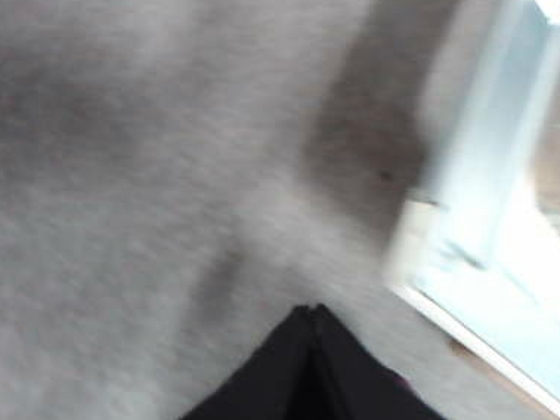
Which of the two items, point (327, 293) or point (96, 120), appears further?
point (327, 293)

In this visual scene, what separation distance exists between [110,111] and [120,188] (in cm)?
1.7

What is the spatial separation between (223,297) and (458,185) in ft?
0.217

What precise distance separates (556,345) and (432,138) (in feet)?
0.245

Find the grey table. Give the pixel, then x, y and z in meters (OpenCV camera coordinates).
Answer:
(48,132), at (-0.047, -0.016, 0.139)

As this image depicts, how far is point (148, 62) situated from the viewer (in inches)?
5.95

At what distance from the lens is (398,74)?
0.669 ft

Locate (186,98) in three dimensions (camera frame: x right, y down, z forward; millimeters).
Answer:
(-22, -26, 158)

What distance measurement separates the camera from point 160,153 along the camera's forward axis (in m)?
0.156

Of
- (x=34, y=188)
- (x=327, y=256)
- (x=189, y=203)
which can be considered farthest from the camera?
(x=327, y=256)

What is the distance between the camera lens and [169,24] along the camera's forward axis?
0.503 feet

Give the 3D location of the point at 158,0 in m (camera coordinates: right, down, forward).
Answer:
(-0.027, -0.047, 0.151)

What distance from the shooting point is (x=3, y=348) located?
0.139 meters

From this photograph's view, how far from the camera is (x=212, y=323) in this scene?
17.1 cm

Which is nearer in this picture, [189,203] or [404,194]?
[189,203]

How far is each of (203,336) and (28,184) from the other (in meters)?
0.058

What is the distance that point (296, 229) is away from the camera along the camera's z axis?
0.184m

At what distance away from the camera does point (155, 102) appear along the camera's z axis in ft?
0.503
